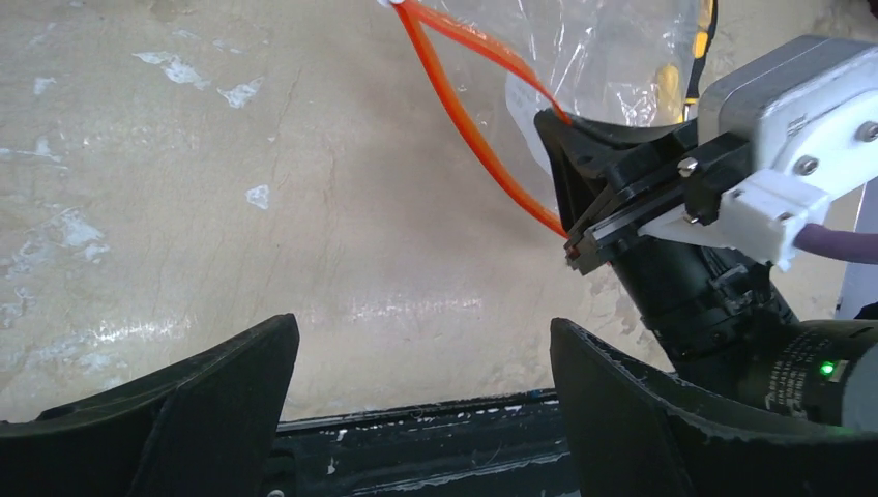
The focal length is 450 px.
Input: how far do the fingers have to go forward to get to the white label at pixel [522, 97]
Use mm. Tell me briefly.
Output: 266 mm from the fingertips.
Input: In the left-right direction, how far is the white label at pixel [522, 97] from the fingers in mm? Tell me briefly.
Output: Looks like 72 mm right.
